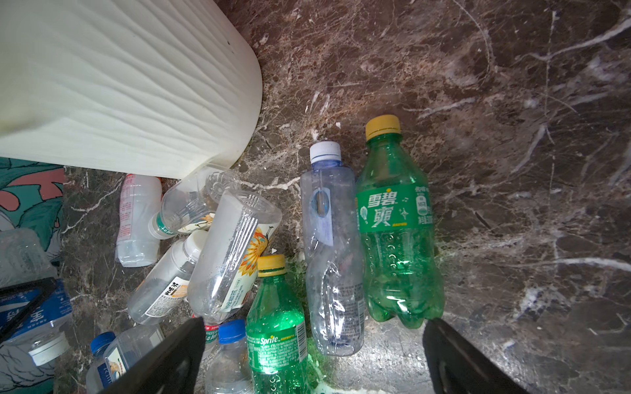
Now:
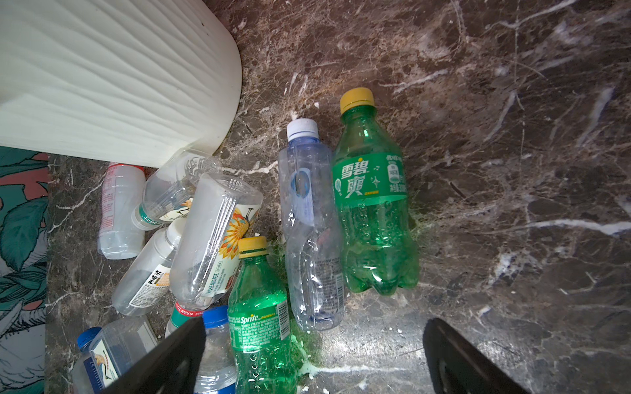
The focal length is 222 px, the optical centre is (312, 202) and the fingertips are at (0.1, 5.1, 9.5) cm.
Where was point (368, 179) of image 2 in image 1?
[396, 211]
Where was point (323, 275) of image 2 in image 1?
[345, 302]
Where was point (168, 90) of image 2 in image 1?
[194, 109]
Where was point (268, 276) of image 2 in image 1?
[287, 295]
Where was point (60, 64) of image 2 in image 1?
[96, 88]
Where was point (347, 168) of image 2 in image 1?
[374, 198]
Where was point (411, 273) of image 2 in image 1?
[437, 305]
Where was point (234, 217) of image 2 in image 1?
[255, 236]
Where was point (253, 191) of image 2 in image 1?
[272, 208]
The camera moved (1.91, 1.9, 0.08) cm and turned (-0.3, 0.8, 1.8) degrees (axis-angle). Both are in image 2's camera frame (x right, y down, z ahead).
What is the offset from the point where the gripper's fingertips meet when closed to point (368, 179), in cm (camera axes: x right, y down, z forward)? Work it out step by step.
Match in image 1: (396, 211)
Lens distortion: small, but non-square pixels can throw off triangulation
Estimated depth ≈ 16.6 cm
Right of the camera = (x - centre x) · depth / focal length = (368 - 312) · 16.6 / 222 = 4.2 cm
Down from the camera = (y - centre y) · depth / focal length = (179 - 202) · 16.6 / 222 = -1.7 cm
Offset = (right, down, depth) - fingertips = (4.2, -1.7, 16.6) - (0.1, 5.1, 9.5) = (4.1, -6.8, 7.1) cm
Between the fingers? no
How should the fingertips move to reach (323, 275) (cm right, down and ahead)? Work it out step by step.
Match in image 1: (345, 302)
Lens distortion: small, but non-square pixels can throw off triangulation
Estimated depth ≈ 18.9 cm
Right of the camera ≈ 0.9 cm
Down from the camera ≈ 5.8 cm
Offset = (right, down, depth) - fingertips = (0.9, 5.8, 18.9) - (0.1, 5.1, 9.5) = (0.8, 0.7, 9.4) cm
Between the fingers? no
